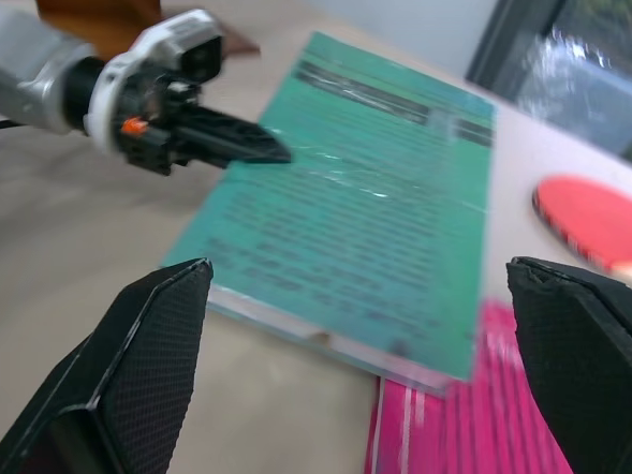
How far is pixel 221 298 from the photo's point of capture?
0.205m

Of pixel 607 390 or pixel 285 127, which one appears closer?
pixel 607 390

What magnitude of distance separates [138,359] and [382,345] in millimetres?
152

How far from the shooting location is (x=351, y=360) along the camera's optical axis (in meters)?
0.208

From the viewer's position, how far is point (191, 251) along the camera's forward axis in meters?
0.212

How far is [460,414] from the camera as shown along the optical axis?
0.228 m

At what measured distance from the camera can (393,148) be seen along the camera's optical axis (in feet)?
0.939

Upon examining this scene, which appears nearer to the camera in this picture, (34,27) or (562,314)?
(562,314)

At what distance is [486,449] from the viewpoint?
0.708ft

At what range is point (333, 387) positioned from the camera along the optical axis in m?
0.245

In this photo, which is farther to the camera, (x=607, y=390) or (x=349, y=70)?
(x=349, y=70)

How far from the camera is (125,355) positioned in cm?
6.3

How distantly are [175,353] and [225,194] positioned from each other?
16.7 centimetres

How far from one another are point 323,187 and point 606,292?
0.192 m

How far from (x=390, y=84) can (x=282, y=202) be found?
16.0cm

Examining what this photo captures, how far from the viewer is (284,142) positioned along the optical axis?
10.66 inches

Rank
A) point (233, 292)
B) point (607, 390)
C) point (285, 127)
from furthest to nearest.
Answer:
point (285, 127) > point (233, 292) > point (607, 390)

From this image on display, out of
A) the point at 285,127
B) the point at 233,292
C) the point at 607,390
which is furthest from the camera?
the point at 285,127

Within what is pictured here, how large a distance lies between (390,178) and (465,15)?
0.748 metres

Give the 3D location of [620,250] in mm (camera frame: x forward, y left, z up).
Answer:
(387, -284, -12)

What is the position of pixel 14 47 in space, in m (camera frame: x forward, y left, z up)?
(0.233, 0.168, 0.106)

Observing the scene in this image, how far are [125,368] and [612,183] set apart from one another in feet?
1.984

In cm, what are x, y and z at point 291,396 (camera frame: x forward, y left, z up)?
(23.7, 1.4, -8.9)
